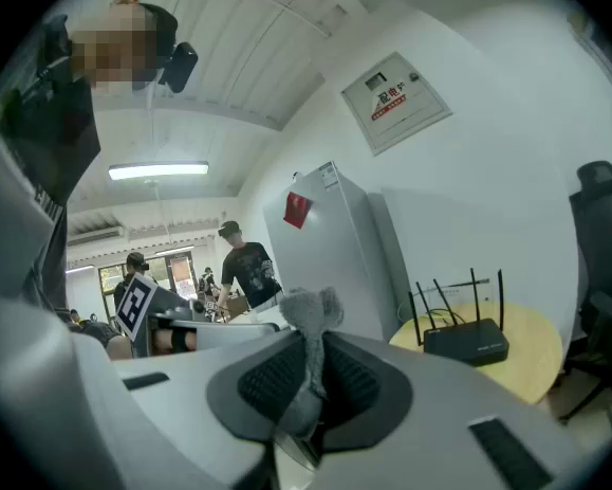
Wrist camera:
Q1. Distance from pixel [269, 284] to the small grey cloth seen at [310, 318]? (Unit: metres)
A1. ~1.640 m

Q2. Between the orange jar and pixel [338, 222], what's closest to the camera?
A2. Not in frame

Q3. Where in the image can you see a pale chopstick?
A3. Not in frame

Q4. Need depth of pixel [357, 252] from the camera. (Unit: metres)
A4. ~0.658 m

